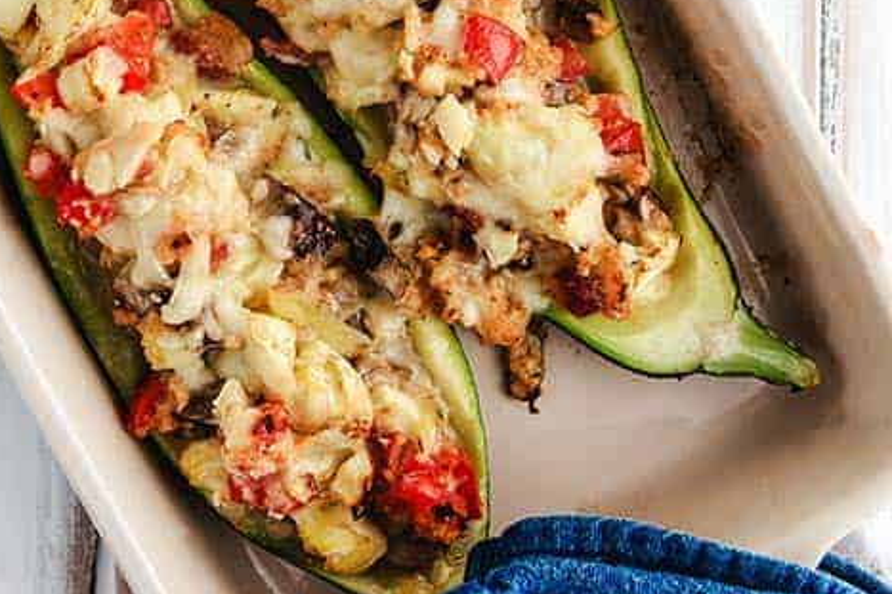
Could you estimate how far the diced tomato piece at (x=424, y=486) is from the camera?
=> around 57.8 centimetres
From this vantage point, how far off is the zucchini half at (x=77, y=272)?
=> around 59.4 centimetres
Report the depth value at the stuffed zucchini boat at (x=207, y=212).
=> around 57.2 centimetres
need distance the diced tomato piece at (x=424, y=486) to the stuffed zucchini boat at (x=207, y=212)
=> around 7.1 centimetres
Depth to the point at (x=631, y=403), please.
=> around 61.5 centimetres
